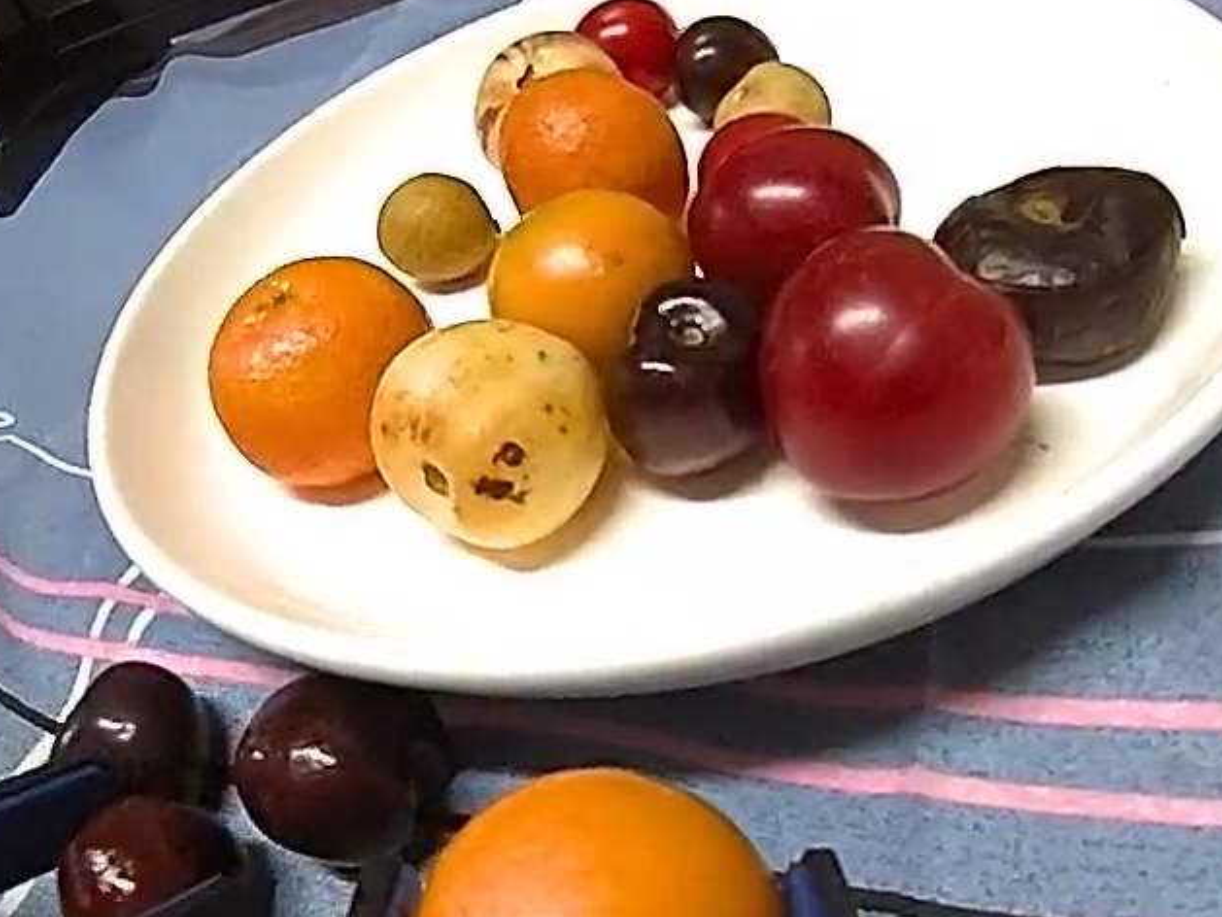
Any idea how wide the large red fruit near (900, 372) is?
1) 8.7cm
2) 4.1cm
2) 4.1cm
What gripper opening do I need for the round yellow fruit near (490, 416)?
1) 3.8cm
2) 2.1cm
1) 3.8cm
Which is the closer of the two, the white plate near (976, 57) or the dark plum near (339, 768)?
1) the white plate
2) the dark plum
2) the dark plum
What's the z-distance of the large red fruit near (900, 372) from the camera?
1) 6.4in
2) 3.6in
1) 6.4in
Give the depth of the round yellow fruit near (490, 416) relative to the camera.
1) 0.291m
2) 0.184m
2) 0.184m
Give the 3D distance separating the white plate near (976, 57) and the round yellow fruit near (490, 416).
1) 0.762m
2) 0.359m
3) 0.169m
3) 0.169m
